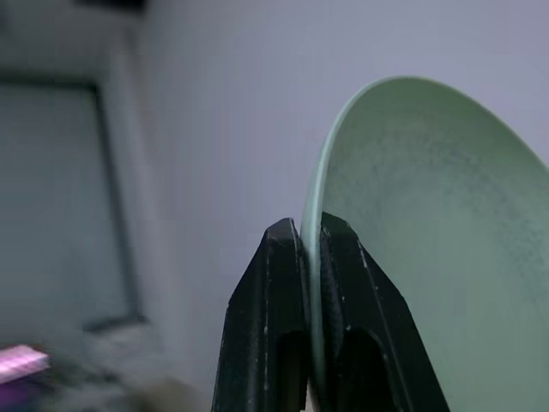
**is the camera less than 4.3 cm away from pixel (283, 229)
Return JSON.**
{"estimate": false}

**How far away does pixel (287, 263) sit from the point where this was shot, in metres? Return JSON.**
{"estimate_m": 0.070}

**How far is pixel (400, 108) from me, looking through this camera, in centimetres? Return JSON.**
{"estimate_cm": 14.0}

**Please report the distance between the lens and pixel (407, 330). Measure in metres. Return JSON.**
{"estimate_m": 0.062}

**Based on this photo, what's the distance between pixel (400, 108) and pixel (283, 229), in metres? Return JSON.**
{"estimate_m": 0.090}

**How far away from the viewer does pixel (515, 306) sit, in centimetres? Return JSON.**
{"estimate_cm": 16.4}

